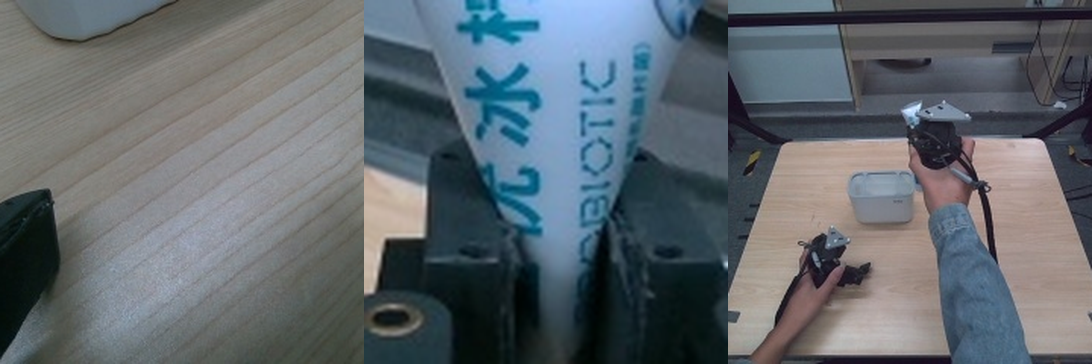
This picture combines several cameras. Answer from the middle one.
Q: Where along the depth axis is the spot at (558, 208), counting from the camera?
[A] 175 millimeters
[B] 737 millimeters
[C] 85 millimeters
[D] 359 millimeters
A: [C]
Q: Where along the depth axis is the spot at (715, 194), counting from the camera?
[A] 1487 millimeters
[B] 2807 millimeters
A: [A]
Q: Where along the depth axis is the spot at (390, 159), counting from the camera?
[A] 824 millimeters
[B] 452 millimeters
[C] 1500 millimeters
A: [C]
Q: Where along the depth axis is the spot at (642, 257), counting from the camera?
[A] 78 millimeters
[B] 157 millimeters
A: [A]
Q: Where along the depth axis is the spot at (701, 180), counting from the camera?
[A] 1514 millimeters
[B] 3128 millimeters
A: [A]
